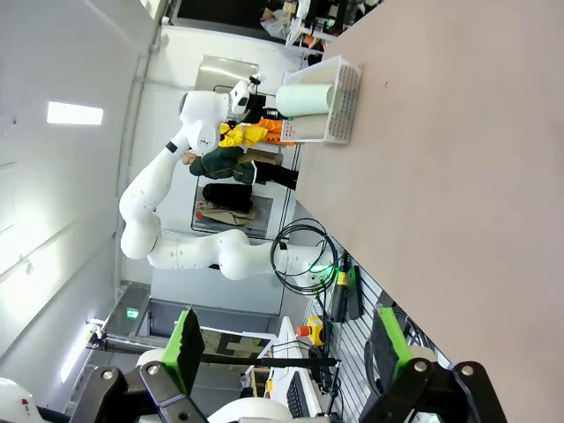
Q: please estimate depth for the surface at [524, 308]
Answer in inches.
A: 9.1 in
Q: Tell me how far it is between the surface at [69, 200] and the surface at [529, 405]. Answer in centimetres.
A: 319.7 cm
